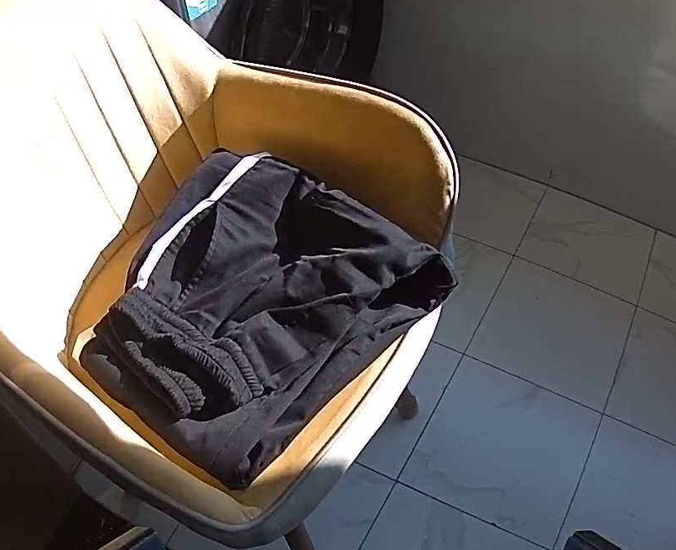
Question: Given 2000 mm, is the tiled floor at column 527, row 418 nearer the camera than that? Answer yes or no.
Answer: yes

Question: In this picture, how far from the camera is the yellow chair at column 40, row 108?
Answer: 702 mm

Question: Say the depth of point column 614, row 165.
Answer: 1431 mm

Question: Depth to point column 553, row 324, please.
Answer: 1294 mm

